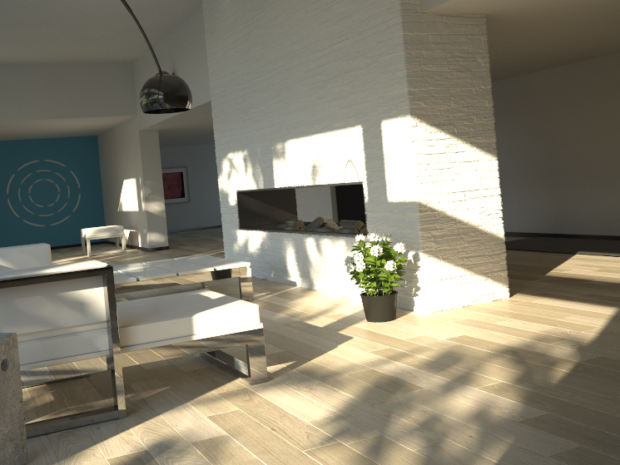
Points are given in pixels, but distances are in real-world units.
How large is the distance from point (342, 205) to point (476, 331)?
6.18 meters

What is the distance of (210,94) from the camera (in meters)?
8.01

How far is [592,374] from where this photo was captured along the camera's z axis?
3224mm

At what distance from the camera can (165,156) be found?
54.0 ft

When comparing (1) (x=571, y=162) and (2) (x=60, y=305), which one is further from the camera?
(1) (x=571, y=162)

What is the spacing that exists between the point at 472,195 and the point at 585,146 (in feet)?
12.3

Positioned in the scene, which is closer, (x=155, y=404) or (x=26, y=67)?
(x=155, y=404)

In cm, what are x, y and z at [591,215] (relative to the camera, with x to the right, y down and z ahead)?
(307, -19, 819)

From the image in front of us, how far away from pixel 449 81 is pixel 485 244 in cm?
112

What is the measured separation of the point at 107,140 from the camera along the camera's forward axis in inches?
545

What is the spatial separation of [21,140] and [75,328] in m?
12.1

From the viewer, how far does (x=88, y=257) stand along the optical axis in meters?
11.7

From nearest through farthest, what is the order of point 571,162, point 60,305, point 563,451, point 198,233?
point 563,451, point 60,305, point 571,162, point 198,233

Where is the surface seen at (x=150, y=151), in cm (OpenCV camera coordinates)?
(-258, -130, 1176)

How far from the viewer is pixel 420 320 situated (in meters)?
4.64

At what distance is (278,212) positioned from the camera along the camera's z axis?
788 cm

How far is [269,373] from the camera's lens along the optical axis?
367cm

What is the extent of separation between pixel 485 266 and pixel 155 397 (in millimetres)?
2563

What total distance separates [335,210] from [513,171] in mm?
2443

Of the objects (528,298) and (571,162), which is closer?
(528,298)

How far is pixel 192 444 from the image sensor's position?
2744 mm

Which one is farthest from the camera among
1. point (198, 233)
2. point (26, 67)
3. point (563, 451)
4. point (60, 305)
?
point (198, 233)

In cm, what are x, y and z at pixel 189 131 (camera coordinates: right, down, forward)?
(-209, -176, 1265)
